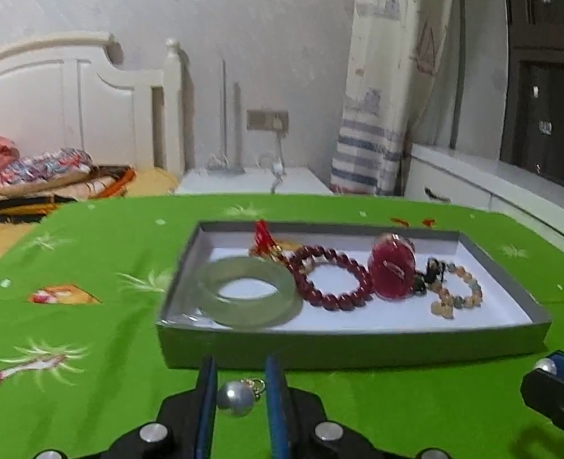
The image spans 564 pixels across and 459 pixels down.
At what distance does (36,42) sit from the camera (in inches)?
41.56

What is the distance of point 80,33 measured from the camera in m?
1.095

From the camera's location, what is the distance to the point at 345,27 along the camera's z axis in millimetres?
1306

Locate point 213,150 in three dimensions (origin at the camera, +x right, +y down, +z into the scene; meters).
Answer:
(-0.283, -0.339, 1.426)

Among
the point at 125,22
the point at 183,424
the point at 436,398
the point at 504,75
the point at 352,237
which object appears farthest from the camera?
the point at 125,22

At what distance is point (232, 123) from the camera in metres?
1.400

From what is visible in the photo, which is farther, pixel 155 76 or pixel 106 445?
pixel 155 76

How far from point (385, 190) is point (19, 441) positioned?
1042 mm

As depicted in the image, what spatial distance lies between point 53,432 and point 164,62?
139.2 cm

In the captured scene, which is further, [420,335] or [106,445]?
[420,335]

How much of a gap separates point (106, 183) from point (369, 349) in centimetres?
113.3

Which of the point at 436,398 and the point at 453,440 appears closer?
the point at 453,440

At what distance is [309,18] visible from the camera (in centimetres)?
127.7

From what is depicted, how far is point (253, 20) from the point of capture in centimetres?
125.0

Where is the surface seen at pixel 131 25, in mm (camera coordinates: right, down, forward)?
(-586, -882, 1178)

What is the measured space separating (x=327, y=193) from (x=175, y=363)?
101.2 centimetres

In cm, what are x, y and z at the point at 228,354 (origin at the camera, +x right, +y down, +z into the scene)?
(-3.0, 7.1, 18.7)

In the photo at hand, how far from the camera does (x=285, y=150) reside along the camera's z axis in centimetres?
147.3

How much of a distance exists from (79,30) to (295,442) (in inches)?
64.93

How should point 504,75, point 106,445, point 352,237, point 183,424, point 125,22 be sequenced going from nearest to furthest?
point 183,424
point 106,445
point 352,237
point 504,75
point 125,22

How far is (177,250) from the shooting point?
34.2cm

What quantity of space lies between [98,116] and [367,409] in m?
1.477

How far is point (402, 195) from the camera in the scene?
1.045m
